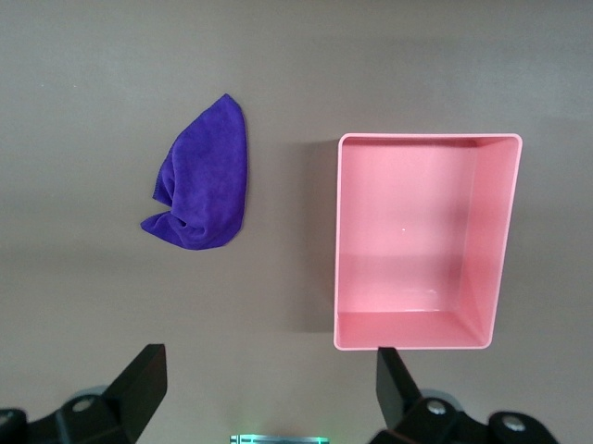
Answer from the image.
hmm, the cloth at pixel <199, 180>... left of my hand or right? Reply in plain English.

The cloth at pixel <199, 180> is positioned to the gripper's left.

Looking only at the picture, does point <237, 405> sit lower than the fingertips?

Yes.

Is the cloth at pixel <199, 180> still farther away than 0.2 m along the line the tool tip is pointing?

yes

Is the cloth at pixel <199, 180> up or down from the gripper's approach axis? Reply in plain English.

In the gripper's frame, pointing straight at the cloth at pixel <199, 180> requires the gripper to move up.

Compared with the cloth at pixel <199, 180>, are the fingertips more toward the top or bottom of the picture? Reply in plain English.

The fingertips are nearer the bottom of the picture than the cloth at pixel <199, 180>.

